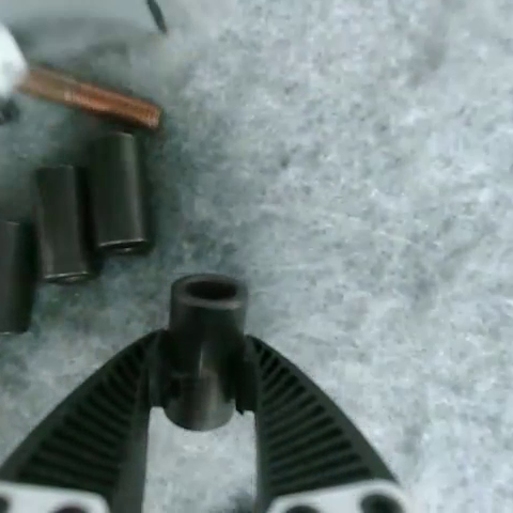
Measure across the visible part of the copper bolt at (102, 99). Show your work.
Actual size ≈ 4.6 cm
Edge pixels: (25, 78), (160, 116)
Size in pixels = √((160 - 25)² + (116 - 78)²) = 140 px
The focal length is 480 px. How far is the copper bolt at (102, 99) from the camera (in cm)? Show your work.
Depth = focal length · actual size / size in pixels = 480 · 4.6 / 140 = 15.8 cm
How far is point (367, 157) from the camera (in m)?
0.154
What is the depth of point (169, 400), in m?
0.118
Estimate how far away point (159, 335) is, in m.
0.120
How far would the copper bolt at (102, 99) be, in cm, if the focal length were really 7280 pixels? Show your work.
Depth = focal length · actual size / size in pixels = 7280 · 4.6 / 140 = 239.2 cm
